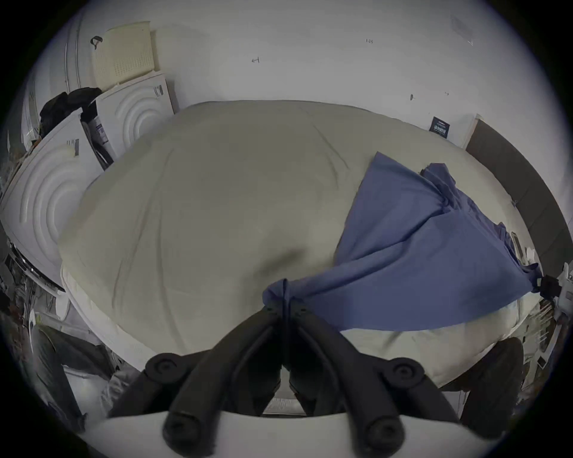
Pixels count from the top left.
The z-distance from the camera to the surface at 237,196 is 26.4 cm.
distance from the surface at 151,201 to the surface at 403,173 is roughly 53.4 cm
Weighing the surface at 151,201 against the surface at 409,118 for camera distance, the nearer is the surface at 151,201.
Looking through the camera, the surface at 181,169 is about 32.3 cm away.
